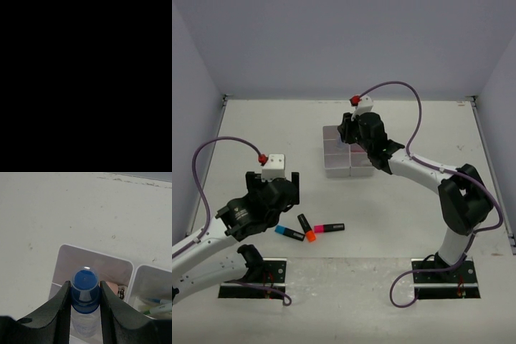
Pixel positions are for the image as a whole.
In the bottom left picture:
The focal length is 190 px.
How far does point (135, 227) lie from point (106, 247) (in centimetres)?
7.2

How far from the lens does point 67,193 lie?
17.70 inches

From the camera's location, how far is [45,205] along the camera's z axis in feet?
1.478

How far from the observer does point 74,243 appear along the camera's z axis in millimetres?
386

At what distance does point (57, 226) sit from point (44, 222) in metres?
0.036

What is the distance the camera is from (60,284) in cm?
24.4

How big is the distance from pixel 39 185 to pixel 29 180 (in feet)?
0.142

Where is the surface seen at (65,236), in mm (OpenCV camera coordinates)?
(-45, -46, 399)

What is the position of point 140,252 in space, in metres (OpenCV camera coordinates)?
(0.100, -0.010, 0.344)

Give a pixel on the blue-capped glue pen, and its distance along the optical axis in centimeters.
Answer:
(84, 286), 12.6 centimeters

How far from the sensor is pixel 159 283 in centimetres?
21.4

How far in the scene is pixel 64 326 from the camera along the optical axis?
9.4 cm

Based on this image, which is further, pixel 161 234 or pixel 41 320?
pixel 161 234

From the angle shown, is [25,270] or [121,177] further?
[121,177]

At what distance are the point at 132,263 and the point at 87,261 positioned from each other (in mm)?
66

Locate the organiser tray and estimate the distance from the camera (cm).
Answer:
(112,267), 22.9 cm

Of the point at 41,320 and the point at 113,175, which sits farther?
the point at 113,175

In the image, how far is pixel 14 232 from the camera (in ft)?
1.438

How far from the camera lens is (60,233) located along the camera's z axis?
0.405 metres
